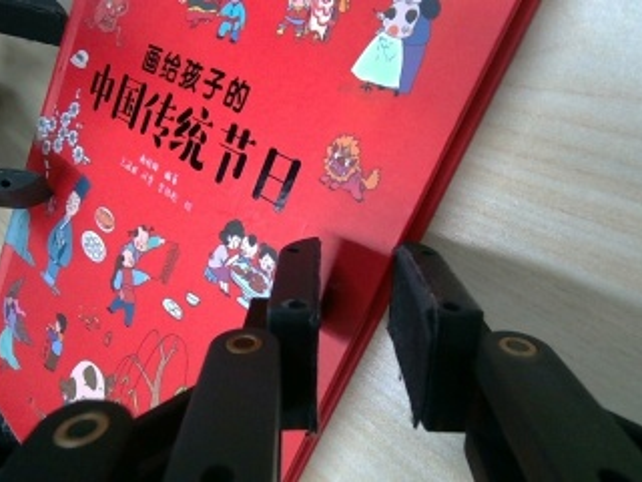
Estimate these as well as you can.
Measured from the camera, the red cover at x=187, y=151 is 13 centimetres away.
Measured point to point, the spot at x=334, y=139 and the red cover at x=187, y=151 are 5 centimetres apart.
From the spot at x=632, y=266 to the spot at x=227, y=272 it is 9 centimetres.
